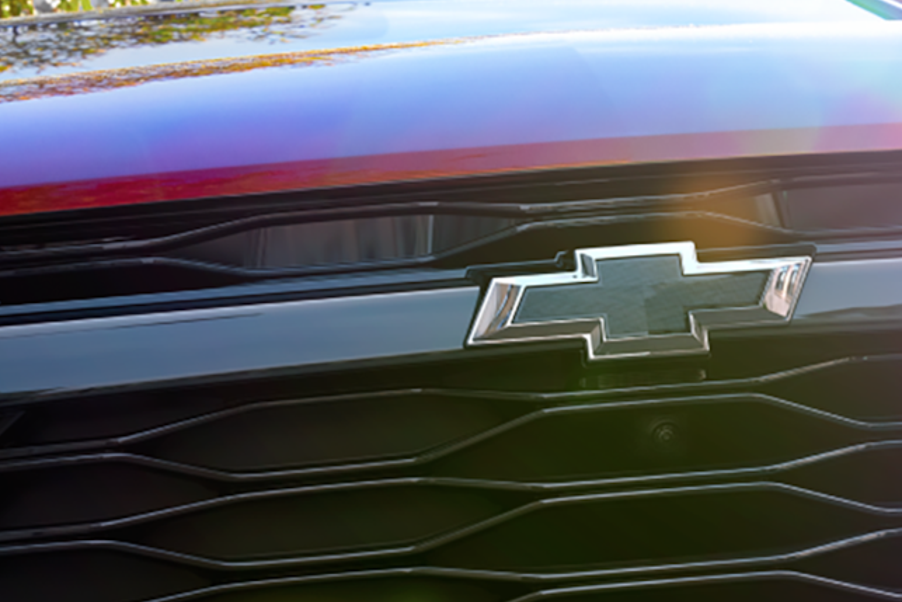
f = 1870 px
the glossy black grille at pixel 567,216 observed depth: 4.1 feet
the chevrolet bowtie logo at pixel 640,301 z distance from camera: 4.0 feet
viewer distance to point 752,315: 4.0 feet
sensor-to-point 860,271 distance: 4.1 feet
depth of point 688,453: 4.1 feet
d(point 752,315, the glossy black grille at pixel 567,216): 0.5 feet
